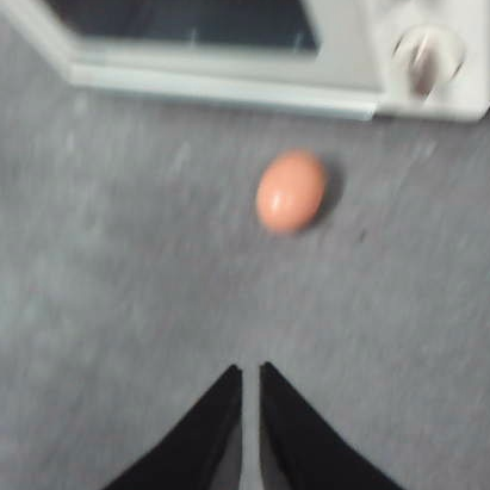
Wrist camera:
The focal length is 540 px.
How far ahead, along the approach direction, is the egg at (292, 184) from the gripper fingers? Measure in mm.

239 mm.

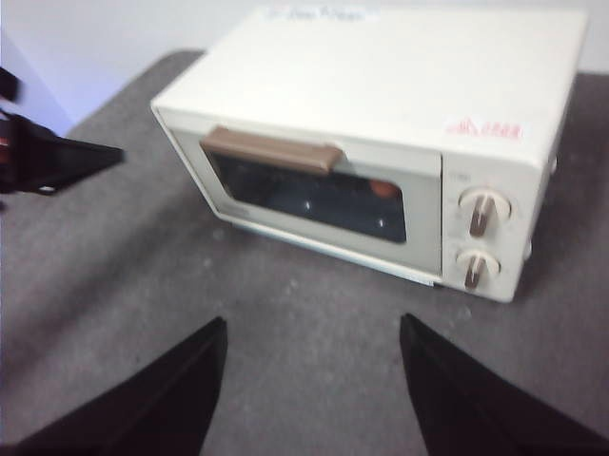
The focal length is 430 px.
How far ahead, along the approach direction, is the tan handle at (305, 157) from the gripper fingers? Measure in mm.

235 mm.

